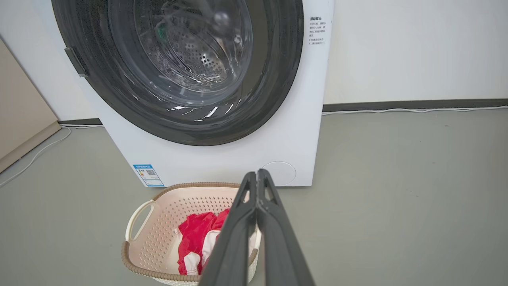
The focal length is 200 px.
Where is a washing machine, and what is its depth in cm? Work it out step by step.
Position in the image: (200, 70)
Endpoints: (84, 93), (323, 93)
Size in the image = 323 - 84 = 239 px
Physical size: about 61.7 cm
Depth = focal length * physical size / size in the image = 200 * 61.7 / 239 = 51.6 cm
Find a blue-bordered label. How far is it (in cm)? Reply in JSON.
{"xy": [145, 170], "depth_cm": 69.1}
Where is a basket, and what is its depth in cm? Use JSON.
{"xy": [184, 200], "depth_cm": 58.4}
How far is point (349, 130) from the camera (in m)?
0.962
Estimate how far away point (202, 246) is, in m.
0.503
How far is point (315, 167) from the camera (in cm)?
78.2
